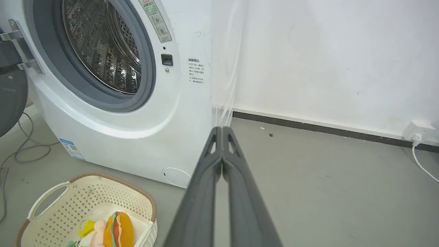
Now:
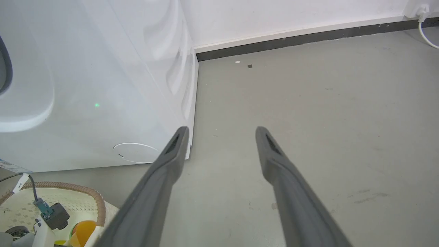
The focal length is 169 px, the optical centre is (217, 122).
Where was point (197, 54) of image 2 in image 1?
[233, 111]
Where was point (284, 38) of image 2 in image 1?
[302, 123]
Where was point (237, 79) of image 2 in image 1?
[259, 142]
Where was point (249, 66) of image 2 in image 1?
[271, 135]
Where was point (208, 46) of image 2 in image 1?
[243, 109]
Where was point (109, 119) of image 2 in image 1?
[178, 152]
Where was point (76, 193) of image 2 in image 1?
[132, 192]
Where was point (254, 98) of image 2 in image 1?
[269, 162]
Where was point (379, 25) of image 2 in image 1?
[380, 137]
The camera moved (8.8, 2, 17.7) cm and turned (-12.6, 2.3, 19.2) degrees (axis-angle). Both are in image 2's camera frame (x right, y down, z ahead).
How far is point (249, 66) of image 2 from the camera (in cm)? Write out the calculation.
Same point in image 1: (271, 135)
Lens distortion: small
With the camera's turn undone = (271, 135) rotated by (12.6, -2.3, -19.2) degrees = (260, 81)
Shift in y = 81 - 66 = 15 px
Pixels from centre = 81 - 122 = -41 px
Depth = (focal length * move down - pixels from centre * move ahead) / shift = (169 * 2 - (-41) * 17.7) / 15 = (338 - (-725.7)) / 15 = 1063.7 / 15 = 70.9 cm
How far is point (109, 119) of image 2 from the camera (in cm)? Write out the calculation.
Same point in image 1: (178, 152)
Lens distortion: small
With the camera's turn undone = (178, 152) rotated by (12.6, -2.3, -19.2) degrees = (178, 127)
Shift in x = 178 - 109 = 69 px
Pixels from centre = 178 - 217 = -39 px
Depth = (focal length * move right - pixels from centre * move ahead) / shift = (169 * 8.8 - (-39) * 17.7) / 69 = (1487.2 - (-690.3)) / 69 = 2177.5 / 69 = 31.6 cm
